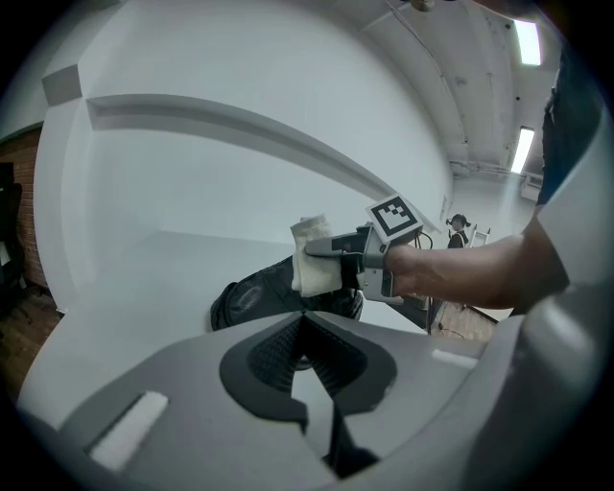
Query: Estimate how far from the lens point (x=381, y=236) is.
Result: 7.4 in
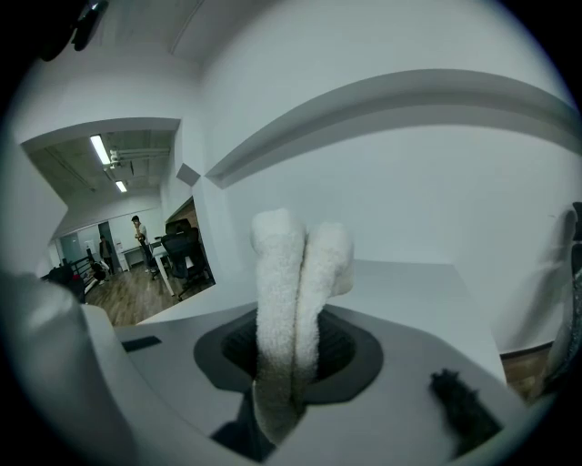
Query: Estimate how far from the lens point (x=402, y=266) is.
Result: 19.1 in
